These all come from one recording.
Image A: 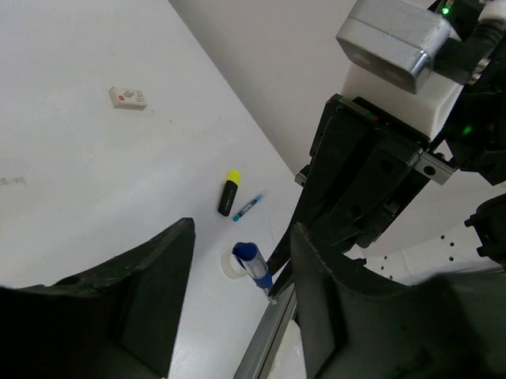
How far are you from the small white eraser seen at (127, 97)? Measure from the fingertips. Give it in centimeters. 44.4
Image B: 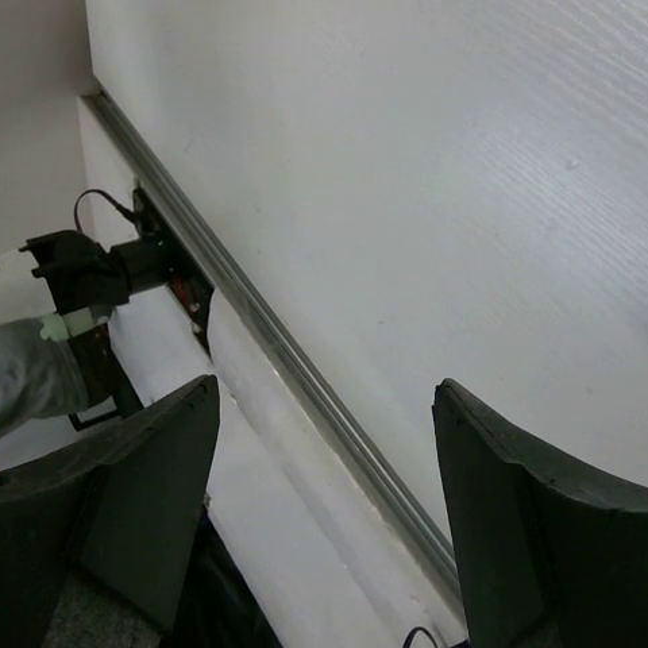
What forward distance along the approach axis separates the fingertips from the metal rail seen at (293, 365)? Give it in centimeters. 20.9
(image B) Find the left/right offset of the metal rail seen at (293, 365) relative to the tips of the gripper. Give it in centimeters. left: 4.4
